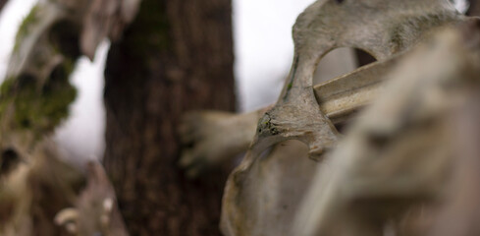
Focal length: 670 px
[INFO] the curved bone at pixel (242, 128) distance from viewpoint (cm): 51.4
